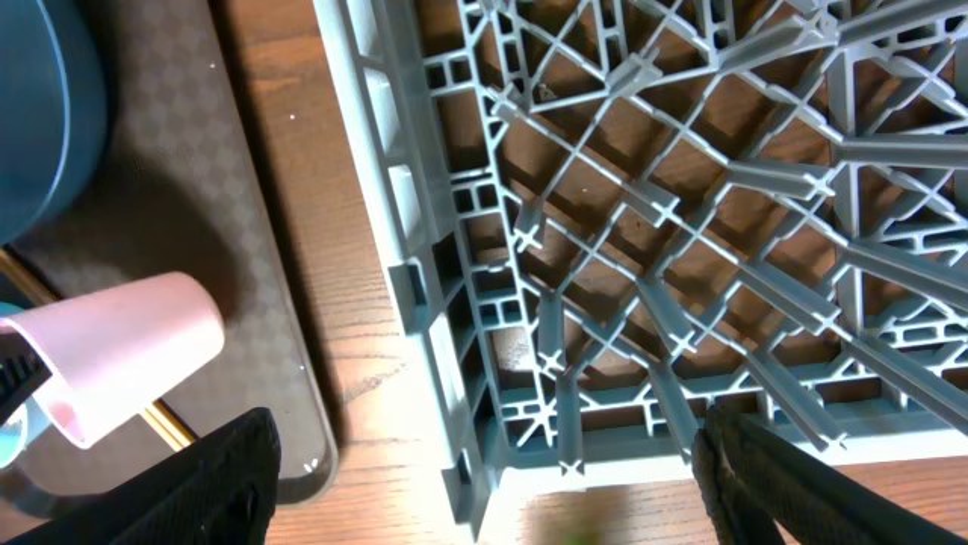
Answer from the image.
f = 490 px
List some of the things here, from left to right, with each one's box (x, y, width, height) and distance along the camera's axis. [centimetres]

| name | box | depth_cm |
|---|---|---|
| dark blue bowl | [0, 0, 107, 244] | 30.3 |
| wooden stick | [0, 248, 197, 203] | 35.4 |
| dark gray tray | [0, 0, 337, 515] | 30.7 |
| gray plastic dish rack | [316, 0, 652, 537] | 27.0 |

